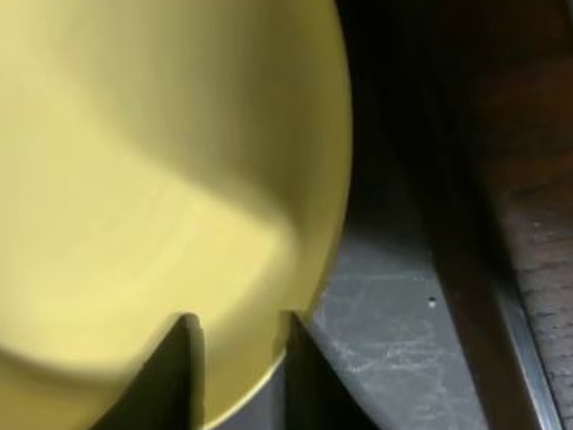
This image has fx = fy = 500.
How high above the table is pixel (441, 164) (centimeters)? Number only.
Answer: 0.0
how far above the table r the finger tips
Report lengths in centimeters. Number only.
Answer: 3.7
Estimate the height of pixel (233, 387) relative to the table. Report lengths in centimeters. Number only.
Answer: 2.2
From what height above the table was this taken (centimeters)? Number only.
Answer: 11.8
